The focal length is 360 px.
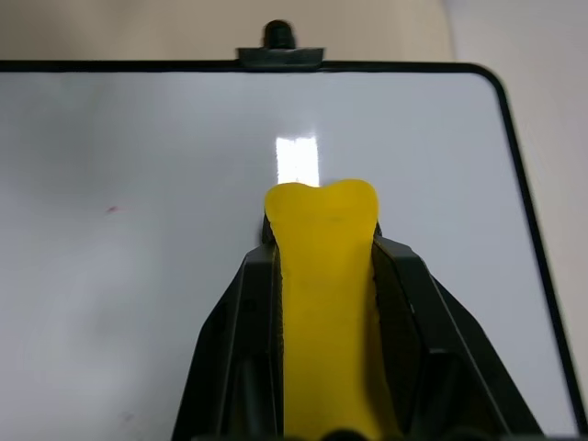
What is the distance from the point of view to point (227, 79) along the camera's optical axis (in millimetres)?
117

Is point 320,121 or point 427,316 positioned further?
point 320,121

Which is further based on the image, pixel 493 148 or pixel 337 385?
pixel 493 148

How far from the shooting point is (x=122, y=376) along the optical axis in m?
0.092

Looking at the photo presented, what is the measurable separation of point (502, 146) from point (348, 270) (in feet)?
0.241

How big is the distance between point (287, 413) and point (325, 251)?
0.039 m

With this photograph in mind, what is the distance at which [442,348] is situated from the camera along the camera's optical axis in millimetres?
62

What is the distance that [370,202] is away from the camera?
0.344 feet

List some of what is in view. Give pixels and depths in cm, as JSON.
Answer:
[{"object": "eraser", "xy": [322, 304], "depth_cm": 8.9}]

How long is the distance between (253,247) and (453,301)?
0.056m

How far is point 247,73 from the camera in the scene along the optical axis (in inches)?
4.64

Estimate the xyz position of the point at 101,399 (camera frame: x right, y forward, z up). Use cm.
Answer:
(-4.7, 9.0, -4.5)

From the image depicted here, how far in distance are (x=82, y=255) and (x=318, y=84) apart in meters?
0.089

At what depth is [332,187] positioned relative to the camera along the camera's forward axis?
0.349ft

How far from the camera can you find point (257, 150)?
0.371ft

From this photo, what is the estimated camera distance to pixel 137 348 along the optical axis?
0.094m

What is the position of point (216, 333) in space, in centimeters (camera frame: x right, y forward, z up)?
(-1.4, 6.8, -2.1)

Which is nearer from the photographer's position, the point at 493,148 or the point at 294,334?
the point at 294,334
